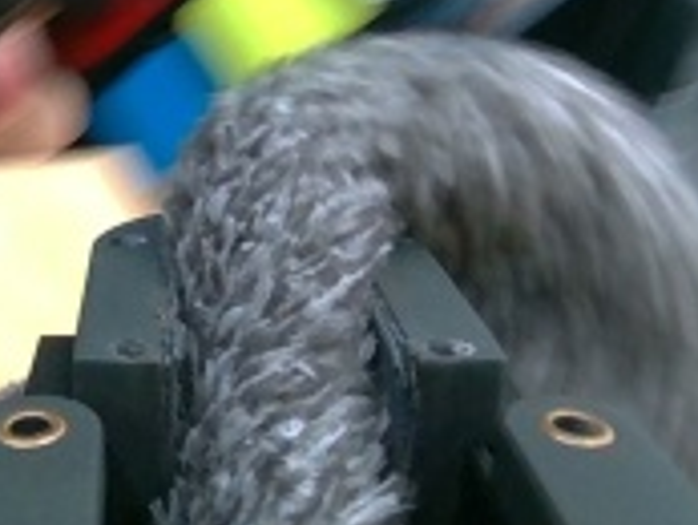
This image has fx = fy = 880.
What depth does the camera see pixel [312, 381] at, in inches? About 3.2 inches
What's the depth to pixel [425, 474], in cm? About 8.0 centimetres
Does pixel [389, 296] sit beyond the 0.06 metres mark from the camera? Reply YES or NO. YES
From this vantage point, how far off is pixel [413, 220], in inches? About 4.3 inches
